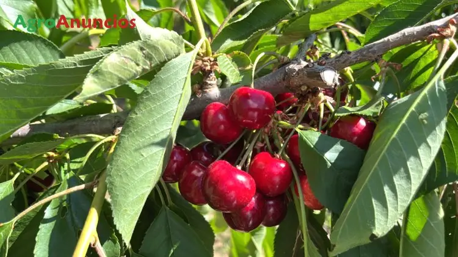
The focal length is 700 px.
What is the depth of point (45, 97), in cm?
34.1
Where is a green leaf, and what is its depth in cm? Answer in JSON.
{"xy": [147, 140], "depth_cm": 32.3}
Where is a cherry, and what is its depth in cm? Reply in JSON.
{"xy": [227, 187], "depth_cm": 35.3}
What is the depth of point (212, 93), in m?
0.415
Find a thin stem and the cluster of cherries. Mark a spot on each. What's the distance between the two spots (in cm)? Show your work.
Thin stem: pixel (54, 197), depth ≈ 35.8 cm
Cluster of cherries: pixel (263, 167), depth ≈ 36.4 cm
Offset in the image plane ≈ 10.8 cm
Depth offset = 36.4 - 35.8 = 0.6 cm
Total distance = √(offset in the image plane² + depth offset²) = √(10.8² + 0.6²) = 10.8 cm
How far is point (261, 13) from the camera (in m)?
0.425
